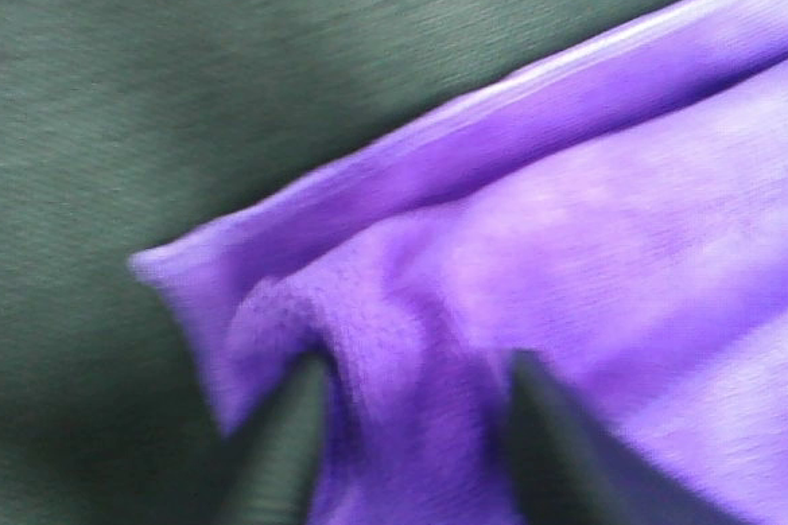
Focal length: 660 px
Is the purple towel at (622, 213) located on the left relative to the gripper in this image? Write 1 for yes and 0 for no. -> 0
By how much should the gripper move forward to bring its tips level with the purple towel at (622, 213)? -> 3.2 centimetres
